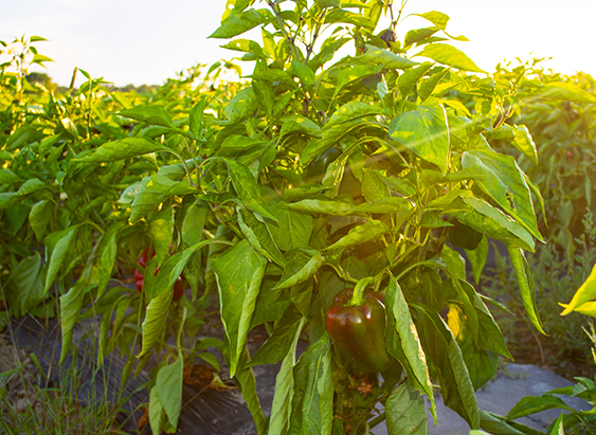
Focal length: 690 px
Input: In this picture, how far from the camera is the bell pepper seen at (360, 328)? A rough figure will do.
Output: 74 centimetres
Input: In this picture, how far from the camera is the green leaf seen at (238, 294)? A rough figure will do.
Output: 75 centimetres
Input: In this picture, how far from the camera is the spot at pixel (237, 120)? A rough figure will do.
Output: 81 centimetres
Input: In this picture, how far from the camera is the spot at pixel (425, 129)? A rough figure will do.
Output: 62 centimetres
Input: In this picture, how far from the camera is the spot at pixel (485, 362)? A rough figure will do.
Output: 85 centimetres
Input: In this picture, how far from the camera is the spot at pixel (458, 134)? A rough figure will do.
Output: 70 centimetres
